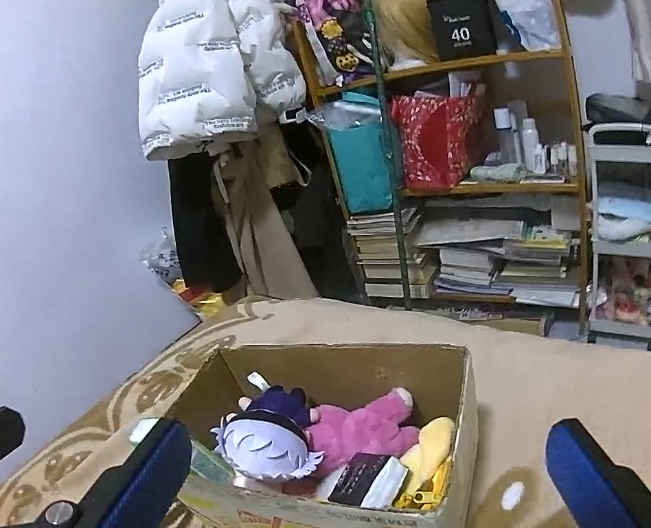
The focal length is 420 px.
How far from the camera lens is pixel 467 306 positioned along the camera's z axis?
1.169m

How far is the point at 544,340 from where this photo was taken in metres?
0.446

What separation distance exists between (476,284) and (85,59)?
1429mm

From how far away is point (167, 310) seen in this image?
1417mm

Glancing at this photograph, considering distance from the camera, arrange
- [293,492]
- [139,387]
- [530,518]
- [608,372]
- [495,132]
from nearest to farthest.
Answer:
[530,518]
[293,492]
[608,372]
[139,387]
[495,132]

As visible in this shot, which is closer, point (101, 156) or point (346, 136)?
point (346, 136)

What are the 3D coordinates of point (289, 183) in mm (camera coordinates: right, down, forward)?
(-113, -248, 1291)

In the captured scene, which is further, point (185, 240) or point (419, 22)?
point (185, 240)

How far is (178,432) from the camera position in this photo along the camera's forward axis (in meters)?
0.100

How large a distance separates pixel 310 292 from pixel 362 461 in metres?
1.044

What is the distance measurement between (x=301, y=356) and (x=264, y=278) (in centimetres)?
100.7

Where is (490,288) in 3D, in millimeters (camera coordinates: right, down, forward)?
(448, 62, 1094)

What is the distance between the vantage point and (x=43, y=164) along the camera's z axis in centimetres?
108.2

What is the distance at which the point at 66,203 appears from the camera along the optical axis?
1.149 metres

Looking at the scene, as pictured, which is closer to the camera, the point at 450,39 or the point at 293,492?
the point at 293,492

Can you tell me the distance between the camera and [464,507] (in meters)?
0.256

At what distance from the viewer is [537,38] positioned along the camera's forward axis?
2.490ft

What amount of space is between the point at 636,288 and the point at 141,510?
122.1 cm

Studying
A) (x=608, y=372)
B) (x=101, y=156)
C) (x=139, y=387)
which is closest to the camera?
(x=608, y=372)

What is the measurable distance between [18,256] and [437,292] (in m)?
1.268

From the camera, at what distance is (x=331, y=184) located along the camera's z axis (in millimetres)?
1329

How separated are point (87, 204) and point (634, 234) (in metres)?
1.522

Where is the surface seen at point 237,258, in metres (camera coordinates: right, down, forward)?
(-0.275, -0.020, 1.304)
